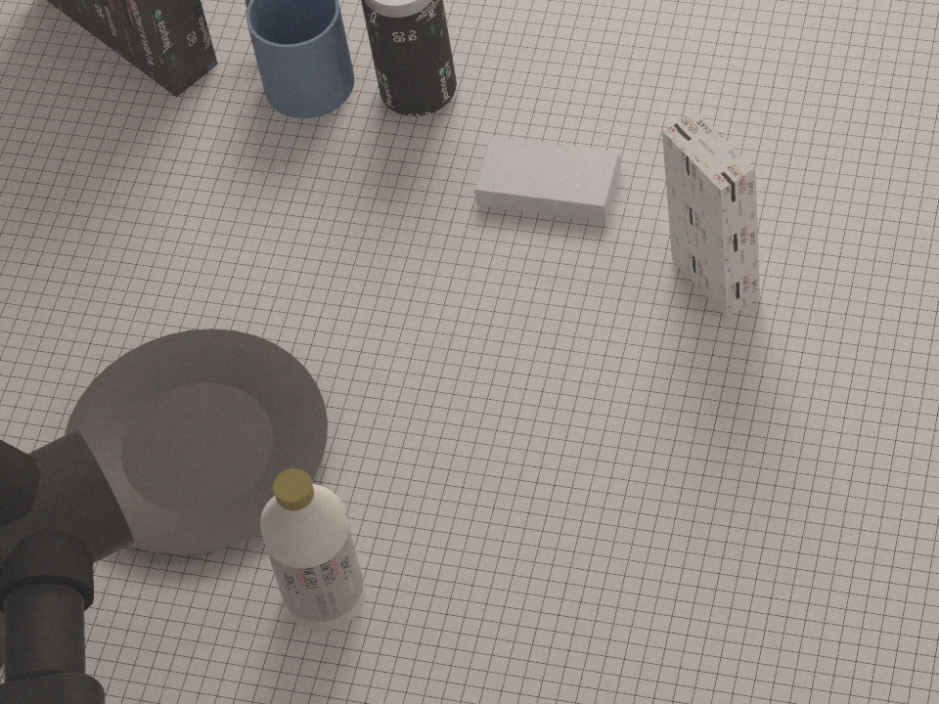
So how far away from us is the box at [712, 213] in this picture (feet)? Approx. 7.5 feet
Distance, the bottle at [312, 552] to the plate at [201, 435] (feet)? Approx. 0.8 feet
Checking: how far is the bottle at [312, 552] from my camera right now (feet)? Approx. 7.1 feet
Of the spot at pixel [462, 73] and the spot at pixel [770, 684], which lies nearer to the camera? The spot at pixel [770, 684]
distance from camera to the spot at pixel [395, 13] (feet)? Approx. 8.0 feet
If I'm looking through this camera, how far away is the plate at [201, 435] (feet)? Approx. 7.8 feet
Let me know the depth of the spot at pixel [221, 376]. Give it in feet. Approx. 7.9 feet
